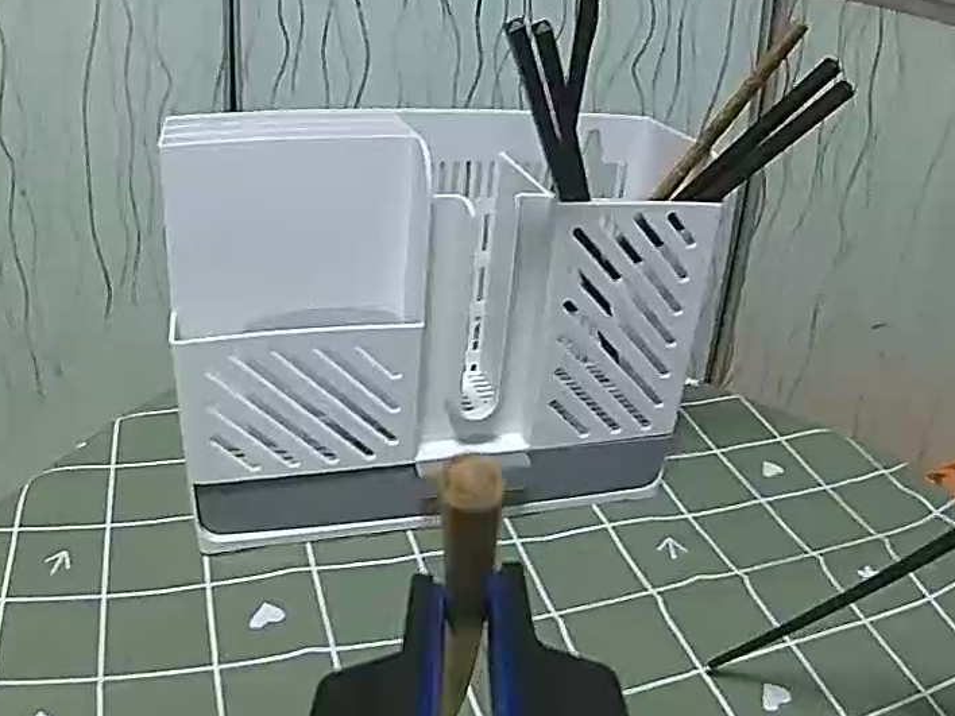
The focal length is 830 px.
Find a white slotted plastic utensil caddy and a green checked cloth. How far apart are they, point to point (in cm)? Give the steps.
White slotted plastic utensil caddy: pixel (387, 295), depth ≈ 34.6 cm
Green checked cloth: pixel (88, 661), depth ≈ 30.6 cm
Difference across the image ≈ 19.5 cm
Depth difference = 34.6 - 30.6 = 4.0 cm
Distance = √(difference across the image² + depth difference²) = √(19.5² + 4.0²) = 19.9 cm
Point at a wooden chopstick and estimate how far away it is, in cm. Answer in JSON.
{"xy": [716, 126], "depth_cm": 34.4}
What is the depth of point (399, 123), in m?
0.340
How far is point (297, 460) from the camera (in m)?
0.357
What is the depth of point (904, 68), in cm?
62.7
